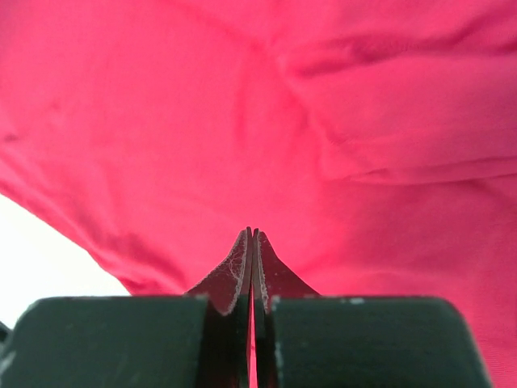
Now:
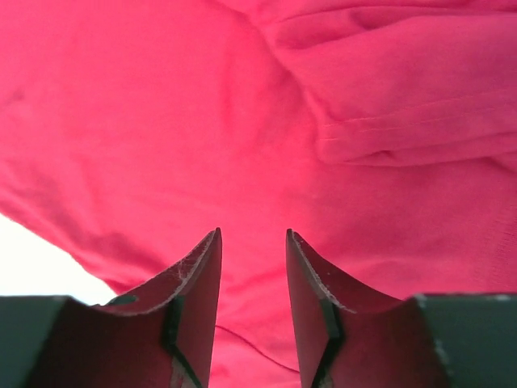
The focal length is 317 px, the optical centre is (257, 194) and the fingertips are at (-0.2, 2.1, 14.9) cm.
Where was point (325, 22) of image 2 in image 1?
[329, 55]
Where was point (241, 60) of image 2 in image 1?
[254, 84]
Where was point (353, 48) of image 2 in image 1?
[352, 80]
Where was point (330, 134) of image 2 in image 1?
[331, 153]
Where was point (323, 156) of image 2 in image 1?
[325, 172]
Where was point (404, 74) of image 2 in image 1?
[396, 103]
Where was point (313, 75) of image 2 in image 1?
[316, 101]
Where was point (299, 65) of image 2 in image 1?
[304, 91]
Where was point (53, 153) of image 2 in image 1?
[81, 159]
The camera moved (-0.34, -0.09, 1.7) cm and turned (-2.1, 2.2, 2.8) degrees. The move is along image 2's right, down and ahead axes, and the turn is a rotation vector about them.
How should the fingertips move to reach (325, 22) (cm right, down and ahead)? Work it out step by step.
Same point in image 1: (329, 55)
Lens distortion: small
With the camera's turn undone = (329, 55) rotated by (2.1, -2.2, -2.8) degrees = (310, 39)
Shift in y = 39 - 22 = 17 px
Pixels from centre = 39 - 194 = -155 px
Depth = (focal length × move down - pixels from centre × move ahead) / shift = (317 × (-0.09) - (-155) × 1.7) / 17 = (-28.53 - (-263.5)) / 17 = 234.97 / 17 = 13.8 cm
Right of the camera ≈ 3.0 cm
Down from the camera ≈ -7.6 cm
Offset = (right, down, depth) - fingertips = (3.0, -7.6, 13.8) - (-0.2, 2.1, 14.9) = (3.2, -9.7, -1.1) cm
Would closing now pinch that exact spot? no
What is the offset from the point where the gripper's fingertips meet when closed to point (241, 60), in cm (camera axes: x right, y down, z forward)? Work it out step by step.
Same point in image 1: (254, 84)
Lens distortion: small, but there's too little parallax to triangulate reliably
Depth by eye ≈ 16.6 cm
Right of the camera = (x - centre x) × depth / focal length = (241 - 257) × 16.6 / 317 = -0.8 cm
Down from the camera = (y - centre y) × depth / focal length = (60 - 194) × 16.6 / 317 = -7.0 cm
Offset = (right, down, depth) - fingertips = (-0.8, -7.0, 16.6) - (-0.2, 2.1, 14.9) = (-0.6, -9.1, 1.7) cm
Would closing now pinch that exact spot? no
